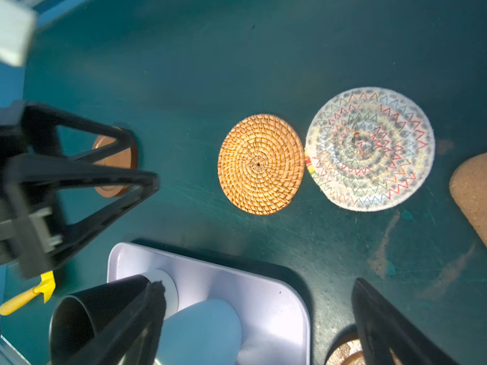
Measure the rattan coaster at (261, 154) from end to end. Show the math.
Actual size ≈ 10.5 cm
Edge pixels: (239, 208), (283, 120)
Apparent size = sqrt((283 - 239)^2 + (208 - 120)^2) = 98 px
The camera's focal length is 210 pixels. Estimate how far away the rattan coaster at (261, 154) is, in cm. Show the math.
Depth = focal length * actual size / apparent size = 210 * 10.5 / 98 = 22.5 cm
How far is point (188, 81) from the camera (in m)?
0.294
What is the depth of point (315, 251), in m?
0.211
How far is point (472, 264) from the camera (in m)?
0.161
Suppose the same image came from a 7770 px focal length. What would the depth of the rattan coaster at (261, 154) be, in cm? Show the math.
Depth = focal length * actual size / apparent size = 7770 * 10.5 / 98 = 832.5 cm
